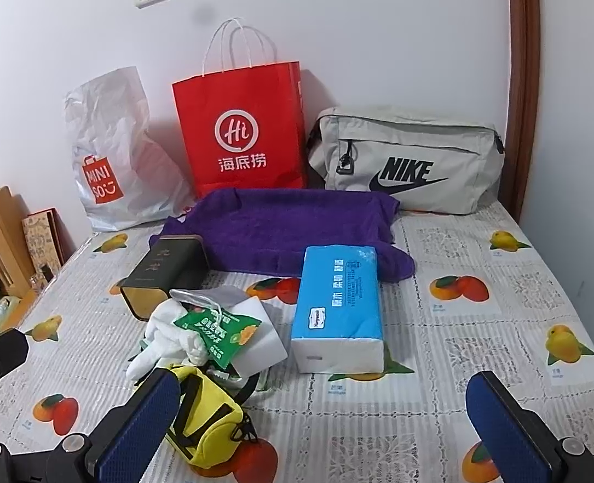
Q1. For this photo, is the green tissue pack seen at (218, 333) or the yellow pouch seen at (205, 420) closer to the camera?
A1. The yellow pouch.

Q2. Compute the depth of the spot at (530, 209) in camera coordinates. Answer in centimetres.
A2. 66.2 centimetres.

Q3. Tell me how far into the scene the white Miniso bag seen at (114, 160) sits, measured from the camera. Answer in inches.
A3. 21.9 inches.

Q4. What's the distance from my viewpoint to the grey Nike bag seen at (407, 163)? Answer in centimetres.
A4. 56.3 centimetres.

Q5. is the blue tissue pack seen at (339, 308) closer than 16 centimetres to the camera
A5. No.

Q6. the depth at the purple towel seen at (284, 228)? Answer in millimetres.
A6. 580 millimetres.

